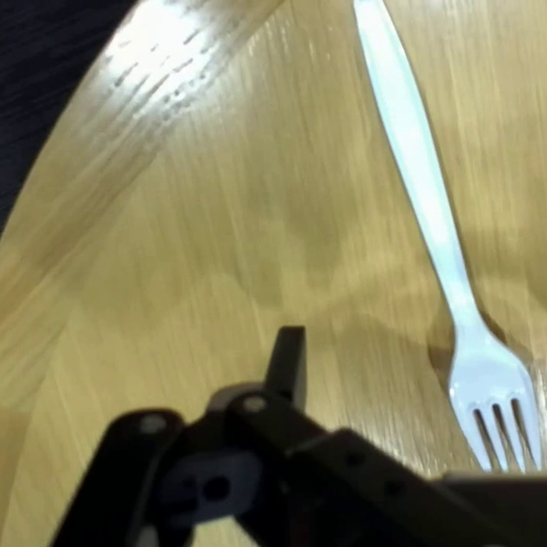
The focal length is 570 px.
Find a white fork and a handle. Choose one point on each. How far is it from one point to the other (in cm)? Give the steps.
White fork: at (490, 383), depth ≈ 18.0 cm
Handle: at (393, 80), depth ≈ 16.7 cm
Offset across the image ≈ 9.6 cm
Depth offset = 18.0 − 16.7 = 1.3 cm
Distance = √(offset across the image² + depth offset²) = √(9.6² + 1.3²) = 9.7 cm
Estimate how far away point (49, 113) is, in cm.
73.3
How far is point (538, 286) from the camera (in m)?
0.180
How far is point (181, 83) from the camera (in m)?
0.174
